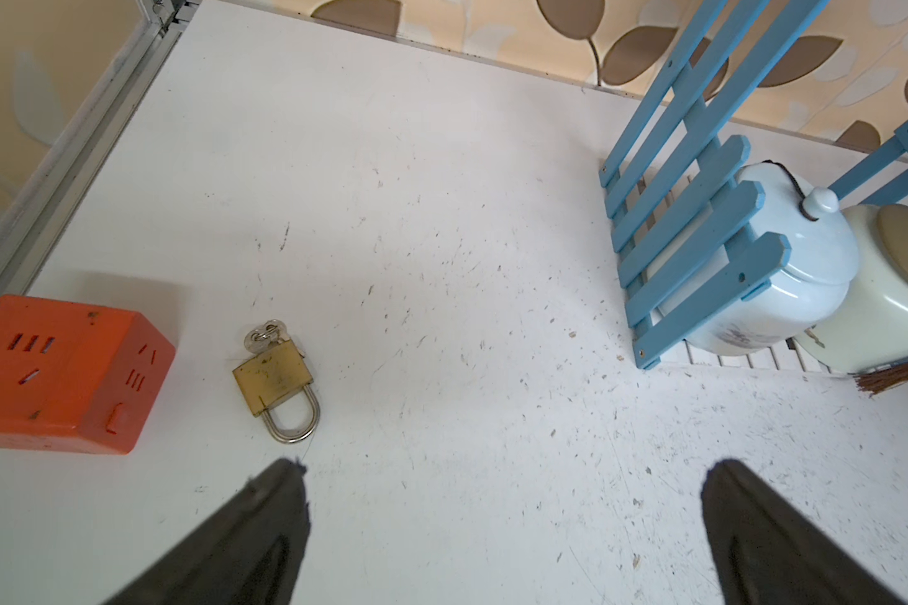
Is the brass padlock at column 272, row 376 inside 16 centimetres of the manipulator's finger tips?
Nope.

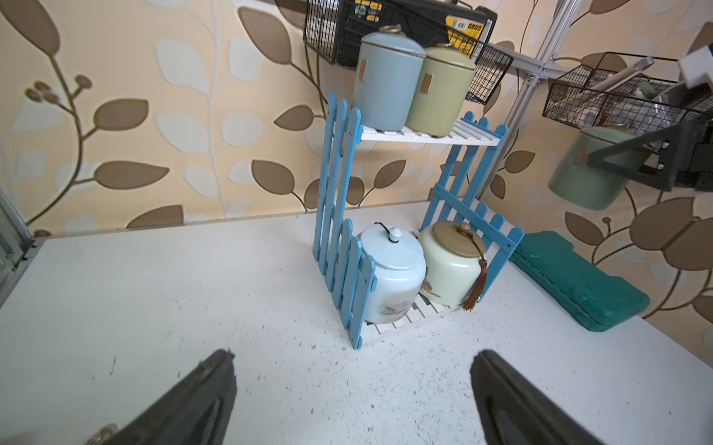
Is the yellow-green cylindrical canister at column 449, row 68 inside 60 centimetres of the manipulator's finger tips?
Yep.

